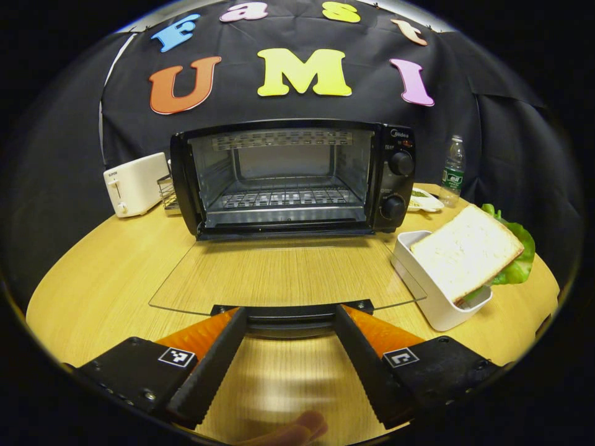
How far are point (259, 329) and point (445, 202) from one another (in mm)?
536

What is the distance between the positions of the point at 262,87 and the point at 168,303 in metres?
0.735

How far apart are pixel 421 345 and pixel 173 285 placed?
26.6 cm

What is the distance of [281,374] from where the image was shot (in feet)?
0.389

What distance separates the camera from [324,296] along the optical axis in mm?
203

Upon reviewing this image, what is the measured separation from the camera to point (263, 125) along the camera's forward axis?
0.690ft

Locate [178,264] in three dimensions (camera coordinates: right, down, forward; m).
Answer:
(-0.175, 0.069, 0.248)

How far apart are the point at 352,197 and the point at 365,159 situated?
0.266 ft

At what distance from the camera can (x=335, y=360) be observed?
131mm

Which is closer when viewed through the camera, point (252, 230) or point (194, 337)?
point (194, 337)

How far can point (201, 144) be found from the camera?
226 mm

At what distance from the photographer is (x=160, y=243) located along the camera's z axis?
298mm

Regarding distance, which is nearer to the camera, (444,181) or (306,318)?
(306,318)

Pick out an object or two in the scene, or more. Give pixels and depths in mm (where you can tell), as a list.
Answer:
- oven (296,179): 435 mm
- lowered glass door (284,275)
- table (98,279)
- sandwich tray (439,292): 147 mm
- door handle (290,314): 143 mm

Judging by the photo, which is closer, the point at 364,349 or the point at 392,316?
the point at 364,349

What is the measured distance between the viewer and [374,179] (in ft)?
0.845

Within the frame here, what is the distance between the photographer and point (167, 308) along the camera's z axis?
0.172 m

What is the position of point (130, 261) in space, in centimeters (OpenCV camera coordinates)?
(-28.6, 7.3, 24.3)
